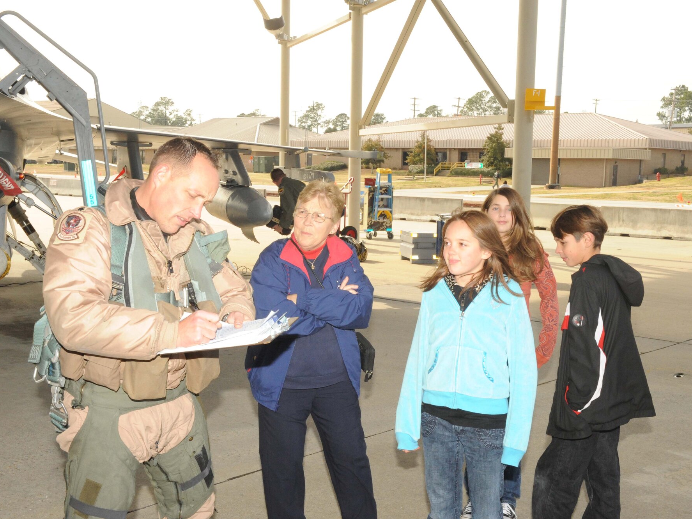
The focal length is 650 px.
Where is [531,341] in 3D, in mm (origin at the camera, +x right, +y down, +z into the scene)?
(864, 382, 3028)

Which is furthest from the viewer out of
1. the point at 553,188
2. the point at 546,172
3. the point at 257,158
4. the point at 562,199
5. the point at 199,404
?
the point at 546,172

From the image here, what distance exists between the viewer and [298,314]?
319 centimetres

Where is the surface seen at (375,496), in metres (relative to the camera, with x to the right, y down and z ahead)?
(0.18, 1.49, 4.07)

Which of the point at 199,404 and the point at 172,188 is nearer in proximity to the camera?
the point at 172,188

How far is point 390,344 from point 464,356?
15.5 ft

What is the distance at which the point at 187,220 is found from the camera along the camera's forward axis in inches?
97.2

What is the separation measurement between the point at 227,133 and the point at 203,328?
60.3m

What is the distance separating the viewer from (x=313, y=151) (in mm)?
13036

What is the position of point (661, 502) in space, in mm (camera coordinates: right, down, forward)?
(1933, 1489, 3983)

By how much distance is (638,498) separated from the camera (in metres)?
4.04

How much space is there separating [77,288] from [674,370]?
20.8 feet

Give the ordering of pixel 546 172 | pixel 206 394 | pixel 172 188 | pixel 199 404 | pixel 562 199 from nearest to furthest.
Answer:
pixel 172 188, pixel 199 404, pixel 206 394, pixel 562 199, pixel 546 172

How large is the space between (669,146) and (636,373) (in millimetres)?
62399

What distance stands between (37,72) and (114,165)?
7.81 m

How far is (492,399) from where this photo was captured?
116 inches

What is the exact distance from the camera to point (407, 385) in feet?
10.1

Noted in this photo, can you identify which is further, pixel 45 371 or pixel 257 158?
pixel 257 158

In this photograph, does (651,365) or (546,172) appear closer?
(651,365)

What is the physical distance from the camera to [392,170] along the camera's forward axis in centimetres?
6803

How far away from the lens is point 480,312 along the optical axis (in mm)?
3023

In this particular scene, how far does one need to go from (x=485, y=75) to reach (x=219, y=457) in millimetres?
9928

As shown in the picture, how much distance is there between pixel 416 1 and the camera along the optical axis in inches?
535
